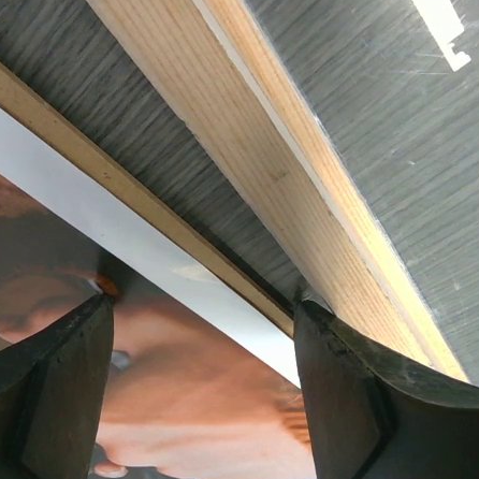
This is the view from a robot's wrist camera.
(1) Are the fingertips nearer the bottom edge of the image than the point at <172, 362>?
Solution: No.
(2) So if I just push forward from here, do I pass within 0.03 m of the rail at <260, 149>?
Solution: no
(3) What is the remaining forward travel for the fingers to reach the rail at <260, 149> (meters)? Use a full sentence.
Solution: In the pointing direction, the distance still to close between the jaws and the rail at <260, 149> is 0.009 m.
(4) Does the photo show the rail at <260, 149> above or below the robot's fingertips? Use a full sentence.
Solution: In the photo, the rail at <260, 149> is above the robot's fingertips.
